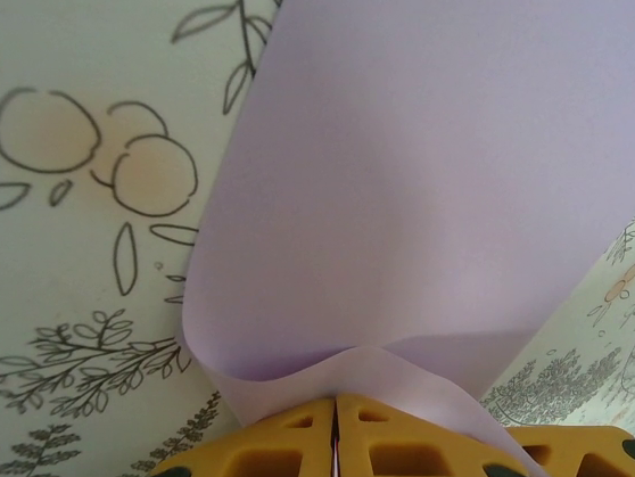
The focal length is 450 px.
Estimate depth: the point at [446, 268]. Answer in inches. Use a full sentence. The camera sees the point at [446, 268] at a depth of 3.4 inches.
Need to know the nearer one: the point at [529, 206] or the point at [211, 339]. Use a full sentence. Weighing the point at [529, 206] against the point at [211, 339] for camera distance, the nearer is the point at [211, 339].
Now find how far the point at [529, 206] is from the point at [461, 10]. Answer in inches. Use a full sentence. A straight line from the point at [461, 10] to the point at [529, 206] would be 1.8 inches long.
whats closer to the camera the point at [81, 440] or the point at [634, 405]
Use a full sentence. Between the point at [81, 440] and the point at [634, 405], the one that comes first in depth is the point at [81, 440].
I'm wondering how far the point at [211, 339] is from the point at [444, 203]. Answer in inches. Use a full sentence. Going straight from the point at [444, 203] to the point at [211, 339] covers 1.7 inches.
